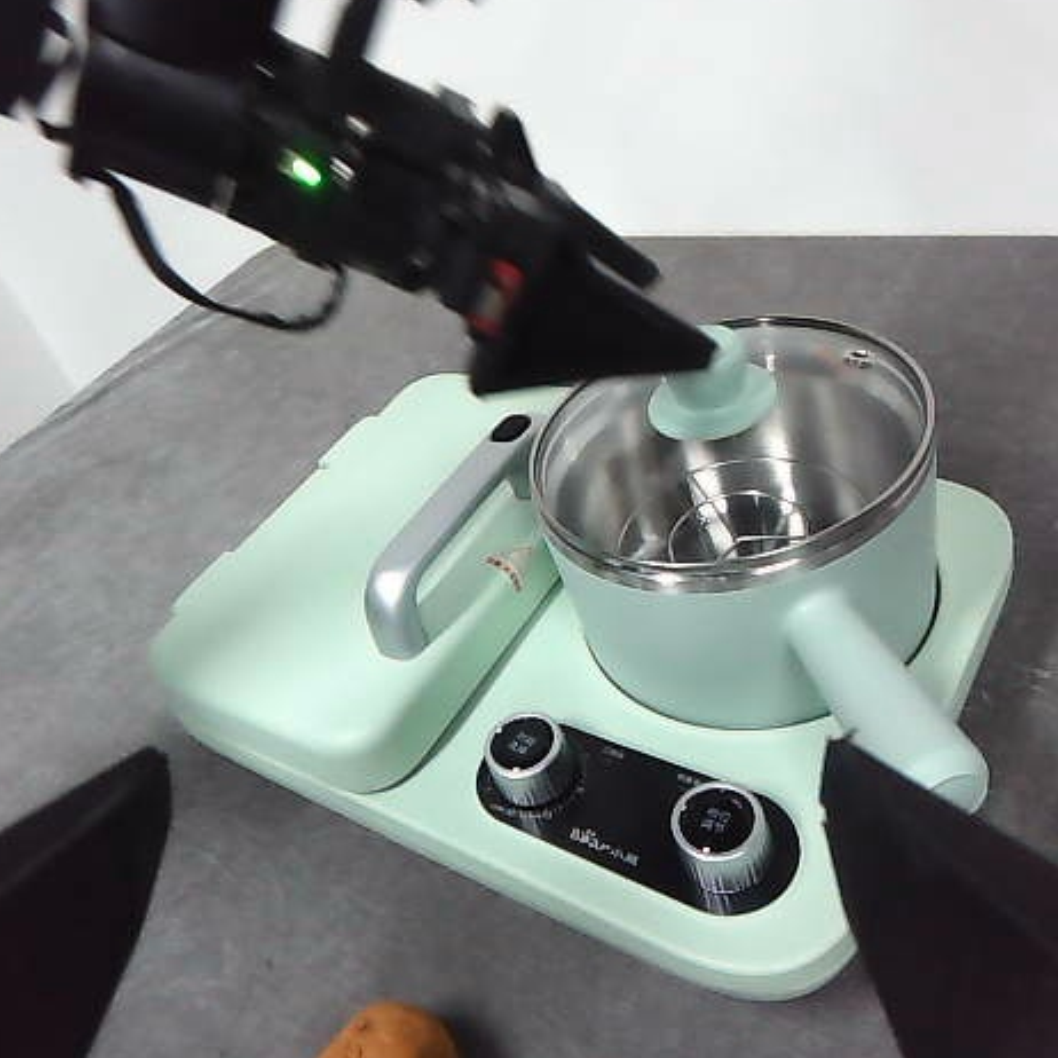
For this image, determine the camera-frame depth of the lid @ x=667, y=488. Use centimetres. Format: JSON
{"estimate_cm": 44.0}
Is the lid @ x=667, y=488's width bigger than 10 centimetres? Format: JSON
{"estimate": false}
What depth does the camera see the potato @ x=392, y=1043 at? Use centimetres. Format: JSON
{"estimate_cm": 37.1}
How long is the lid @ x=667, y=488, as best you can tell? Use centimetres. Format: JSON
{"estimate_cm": 15.3}
